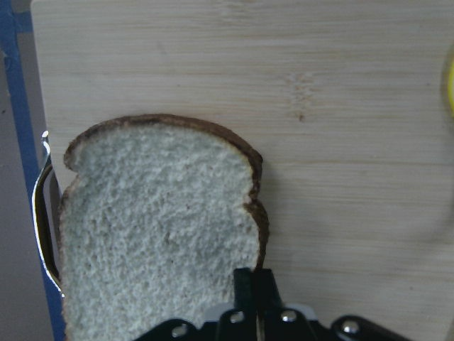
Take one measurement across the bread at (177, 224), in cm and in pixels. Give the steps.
Real span ≈ 9.8 cm
Edge pixels: (60, 231), (267, 220)
Span in pixels = sqrt((267 - 60)^2 + (231 - 220)^2) = 207 px
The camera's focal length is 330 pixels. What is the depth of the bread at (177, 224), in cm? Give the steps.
Depth = focal length * real span / span in pixels = 330 * 9.8 / 207 = 15.6 cm
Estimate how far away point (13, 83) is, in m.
0.172
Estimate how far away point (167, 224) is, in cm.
15.1
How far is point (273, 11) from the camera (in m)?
0.137
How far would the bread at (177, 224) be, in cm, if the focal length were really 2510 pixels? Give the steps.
Depth = focal length * real span / span in pixels = 2510 * 9.8 / 207 = 118.8 cm
